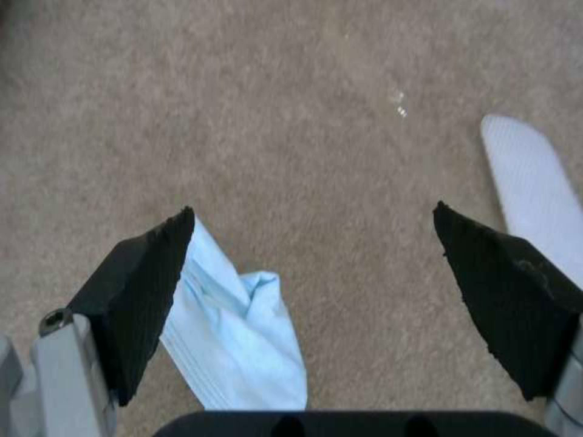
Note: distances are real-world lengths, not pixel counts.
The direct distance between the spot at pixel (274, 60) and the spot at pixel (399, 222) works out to 165 millimetres.
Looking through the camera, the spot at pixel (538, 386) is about 75 millimetres away.
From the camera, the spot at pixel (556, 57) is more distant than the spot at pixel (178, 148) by 105 millimetres.
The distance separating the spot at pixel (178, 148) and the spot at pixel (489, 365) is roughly 264 millimetres.
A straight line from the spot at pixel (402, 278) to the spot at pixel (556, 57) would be 310 millimetres long.
